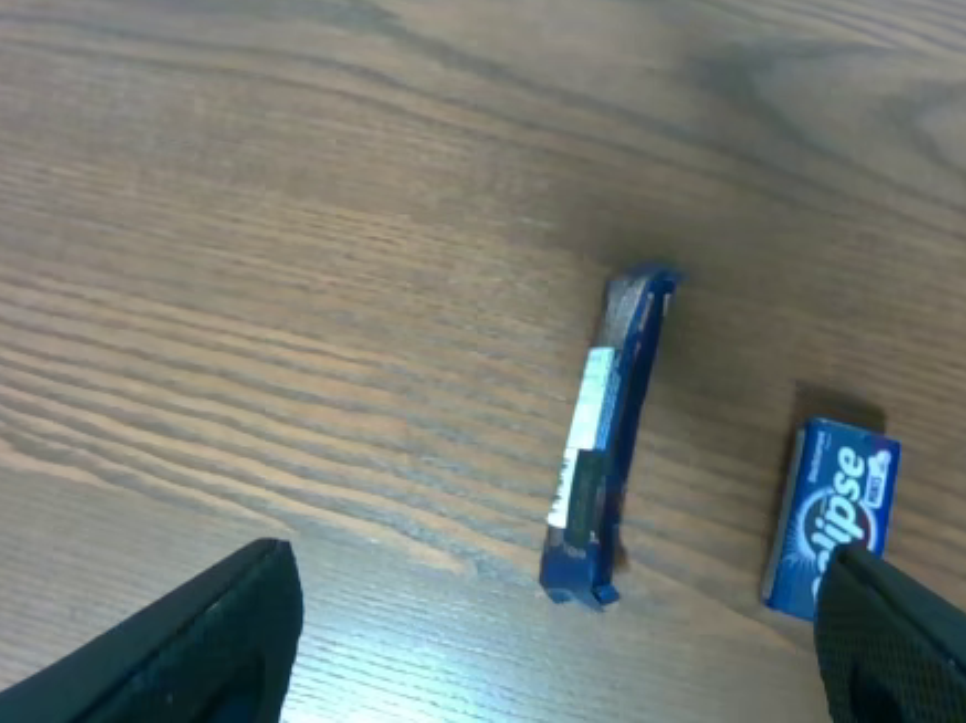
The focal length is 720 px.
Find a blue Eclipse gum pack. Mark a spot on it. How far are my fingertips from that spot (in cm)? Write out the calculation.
Where the fingertips would meet: at (545, 580), depth ≈ 9.5 cm
Blue Eclipse gum pack: at (832, 520), depth ≈ 27.7 cm
Forward = object depth − fingertip depth = 27.7 − 9.5 = 18.2 cm
Right of the fingertips ≈ 10.9 cm
Down from the fingertips ≈ 4.1 cm
Distance = √(forward² + right² + down²) = √(18.2² + 10.9² + 4.1²) = 21.6 cm
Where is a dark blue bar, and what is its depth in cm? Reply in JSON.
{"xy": [604, 436], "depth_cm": 27.5}
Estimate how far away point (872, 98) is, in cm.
35.1
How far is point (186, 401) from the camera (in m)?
0.307
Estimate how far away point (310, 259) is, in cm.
32.4
